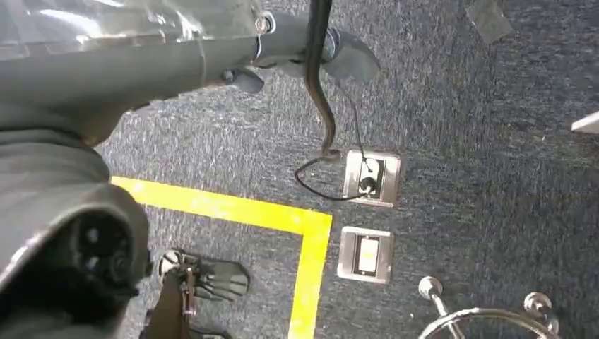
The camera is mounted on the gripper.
Q: Which has the larger distance to the camera, the spot at (224,291) or the spot at (502,150)? Format: JSON
A: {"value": "spot at (224,291)"}
Q: Let me know the depth of the spot at (361,304). (Unit: cm) Format: JSON
A: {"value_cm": 69.2}
Q: I want to know how far the spot at (485,325) is from the camera. (Unit: cm) Format: JSON
A: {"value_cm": 64.7}
Q: How long would a straight line from the spot at (392,320) to the spot at (485,325) be? (Unit: cm) Format: JSON
A: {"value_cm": 19.6}
Q: How far is the spot at (392,320) from where the picture was taken? (Unit: cm) Format: JSON
A: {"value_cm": 68.0}
